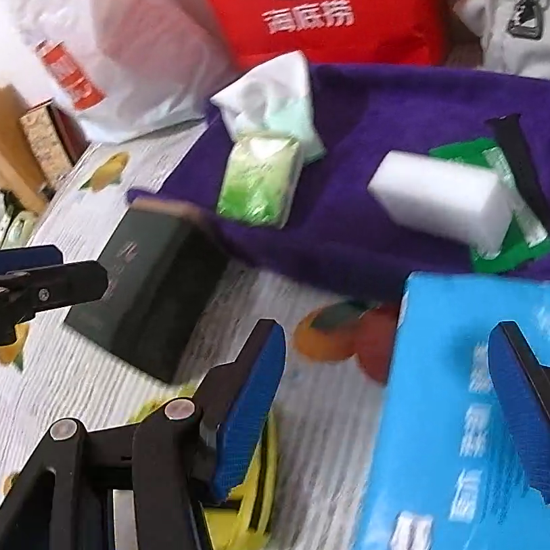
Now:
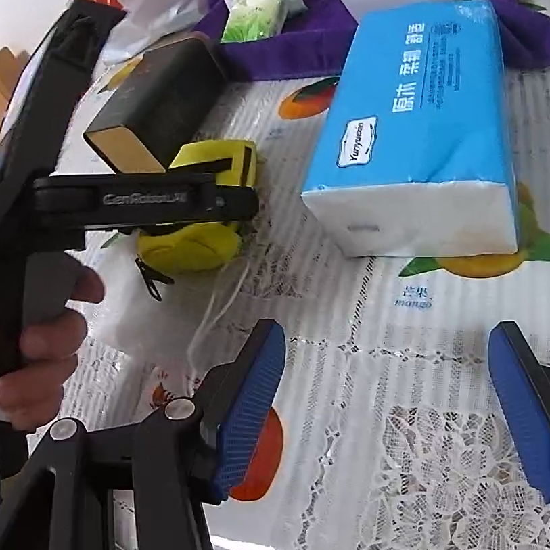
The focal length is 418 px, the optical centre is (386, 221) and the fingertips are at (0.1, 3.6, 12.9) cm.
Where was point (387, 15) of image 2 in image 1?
[444, 297]
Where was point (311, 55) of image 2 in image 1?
[335, 276]
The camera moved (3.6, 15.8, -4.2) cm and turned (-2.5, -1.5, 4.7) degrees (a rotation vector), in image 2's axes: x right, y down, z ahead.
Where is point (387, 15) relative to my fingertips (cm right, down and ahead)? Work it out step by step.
Match in image 1: (444, 297)
Lens distortion: too large to triangulate
Depth by eye ≈ 24.1 cm
Right of the camera ≈ 0.1 cm
Down from the camera ≈ -13.0 cm
From the fingertips = (right, down, depth) - fingertips = (0.1, -13.0, 24.1) - (0.1, 3.6, 12.9) = (0.0, -16.6, 11.2) cm
Is that point where the fingertips would close? no
